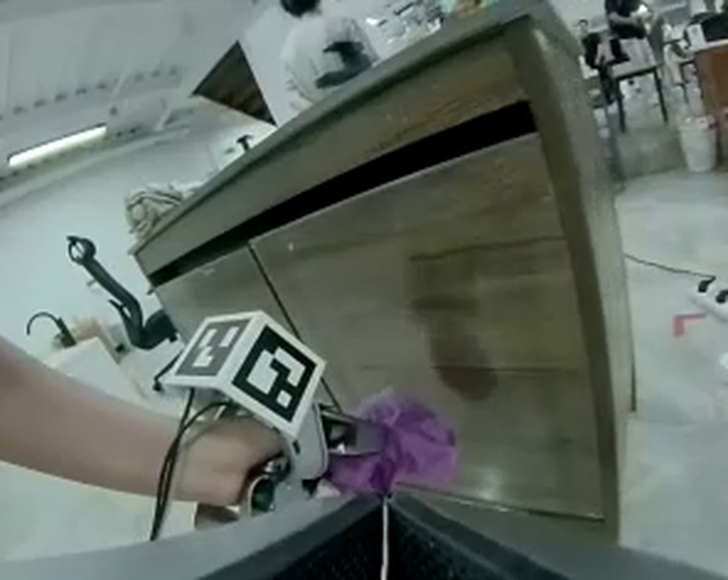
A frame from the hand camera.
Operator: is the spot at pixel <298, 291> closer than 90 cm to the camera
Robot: Yes.
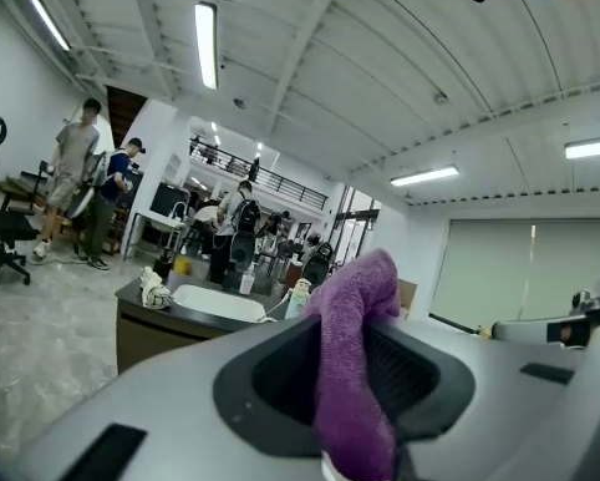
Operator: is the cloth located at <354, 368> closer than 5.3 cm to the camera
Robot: No.
